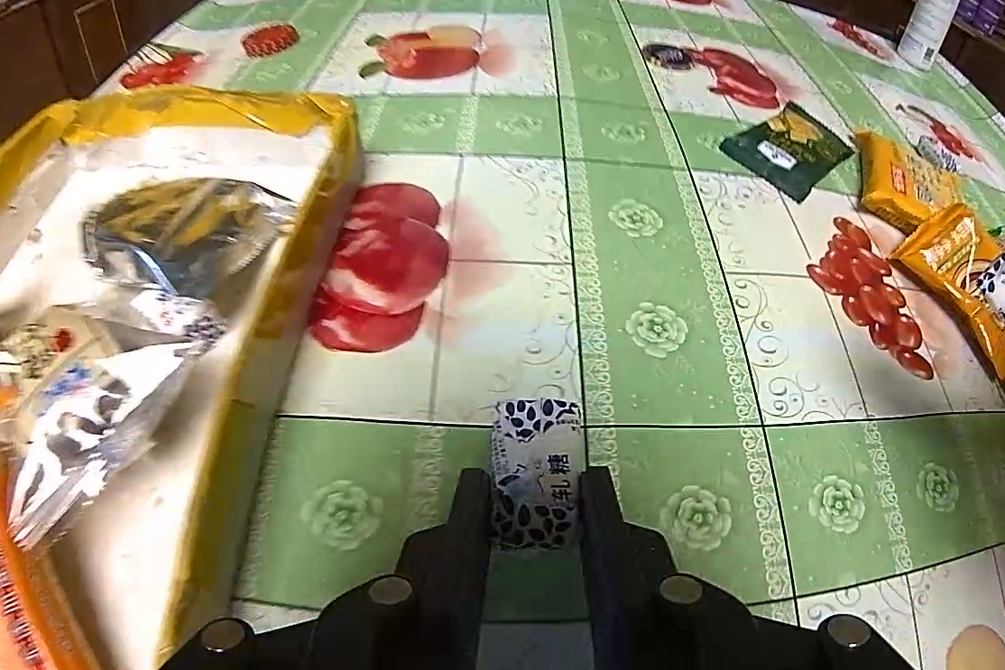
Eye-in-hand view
Ranking the fruit-print bench at 650,254 and the blue-and-white candy at 538,471 by depth, the farther comes out as the fruit-print bench.
The true length of the blue-and-white candy at 538,471, not its pixel size, is 3.4 centimetres.
To grasp the blue-and-white candy at 538,471, the gripper must open about 1.9 centimetres.
